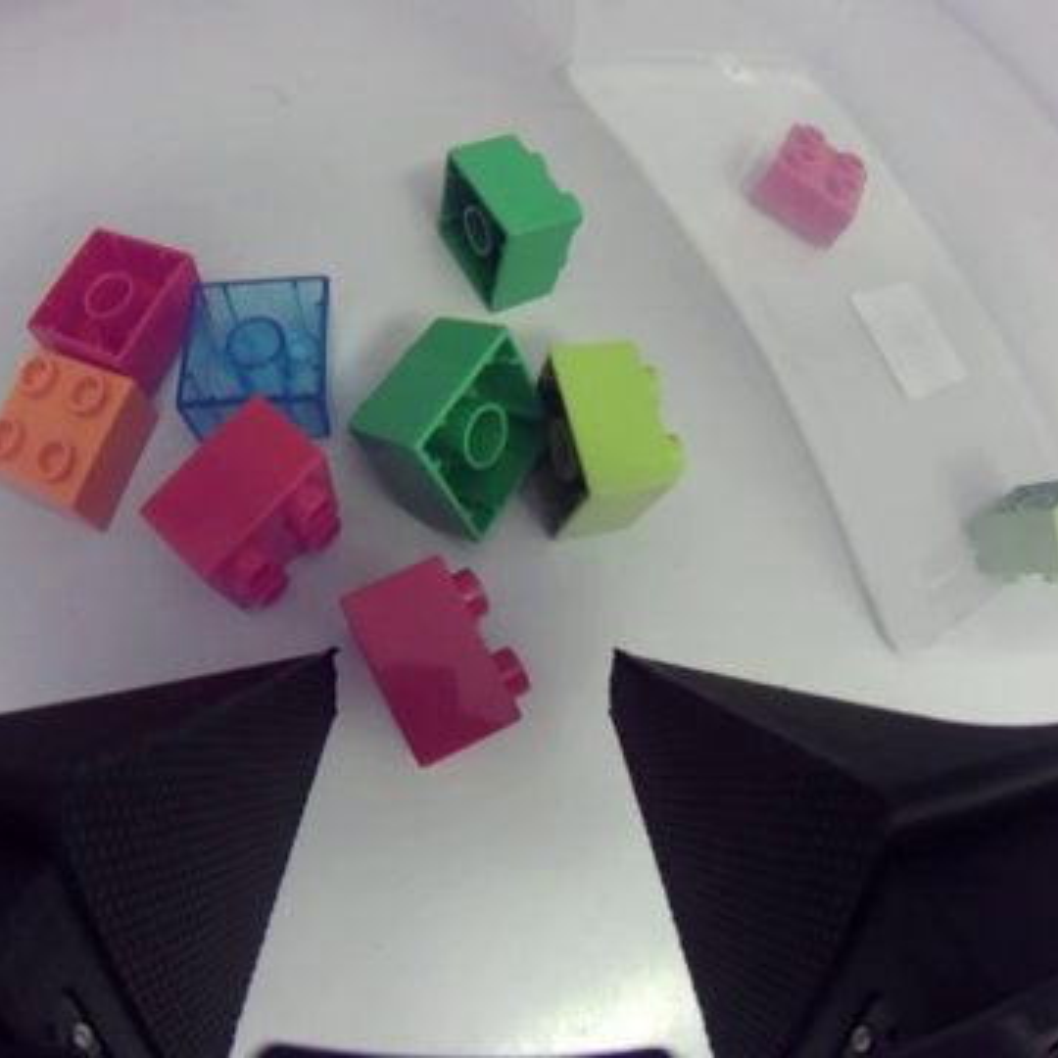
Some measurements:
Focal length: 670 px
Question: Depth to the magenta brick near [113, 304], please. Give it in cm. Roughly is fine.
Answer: 14 centimeters.

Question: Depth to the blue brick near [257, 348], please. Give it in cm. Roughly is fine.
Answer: 13 centimeters.

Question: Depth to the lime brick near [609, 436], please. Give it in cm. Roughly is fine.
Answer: 13 centimeters.

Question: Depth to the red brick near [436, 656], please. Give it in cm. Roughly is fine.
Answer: 11 centimeters.

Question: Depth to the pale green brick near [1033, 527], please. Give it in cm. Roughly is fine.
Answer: 14 centimeters.

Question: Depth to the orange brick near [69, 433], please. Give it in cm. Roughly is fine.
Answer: 12 centimeters.

